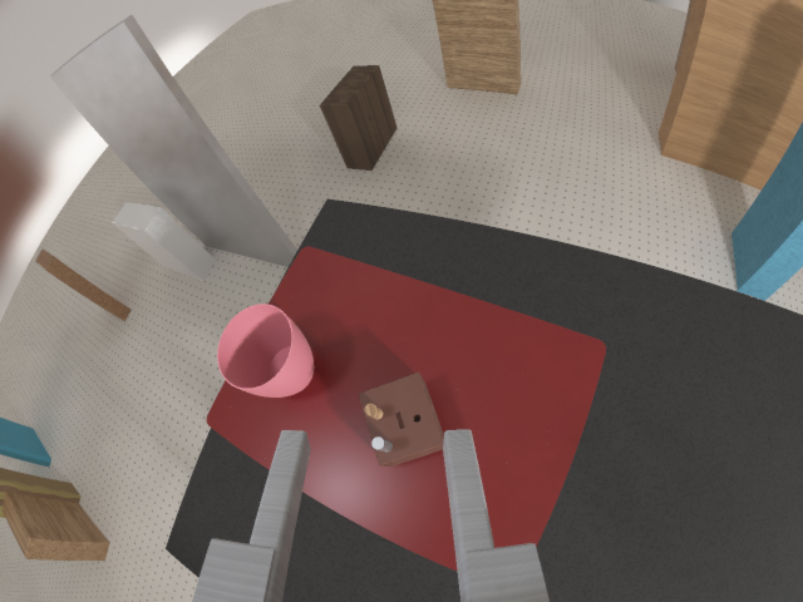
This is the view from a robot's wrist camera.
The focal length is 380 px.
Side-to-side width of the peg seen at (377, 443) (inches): 0.4
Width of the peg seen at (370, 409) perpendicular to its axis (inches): 0.4
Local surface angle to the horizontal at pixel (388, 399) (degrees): 0
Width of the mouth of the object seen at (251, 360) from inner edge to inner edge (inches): 3.3
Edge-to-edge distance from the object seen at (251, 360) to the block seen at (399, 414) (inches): 2.4
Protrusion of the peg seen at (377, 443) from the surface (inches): 1.1
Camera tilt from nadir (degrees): 29
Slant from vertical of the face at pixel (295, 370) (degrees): 4
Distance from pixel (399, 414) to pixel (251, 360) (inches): 7.0
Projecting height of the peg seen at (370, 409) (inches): 0.9
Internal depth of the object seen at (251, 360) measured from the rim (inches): 3.1
